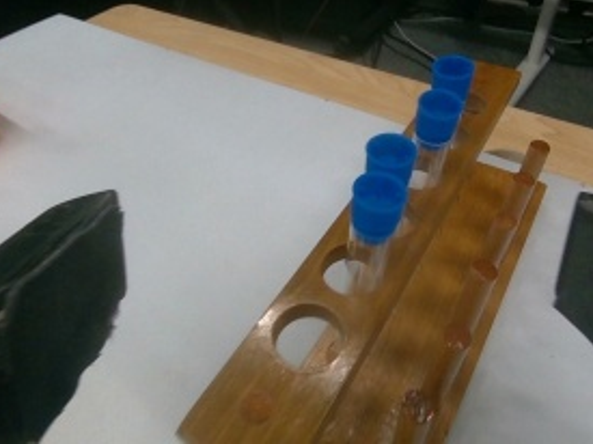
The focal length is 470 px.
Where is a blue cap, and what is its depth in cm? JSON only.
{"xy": [380, 192], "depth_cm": 14.4}
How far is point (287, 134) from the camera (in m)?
0.37
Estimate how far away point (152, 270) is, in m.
0.28
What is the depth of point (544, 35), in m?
1.48
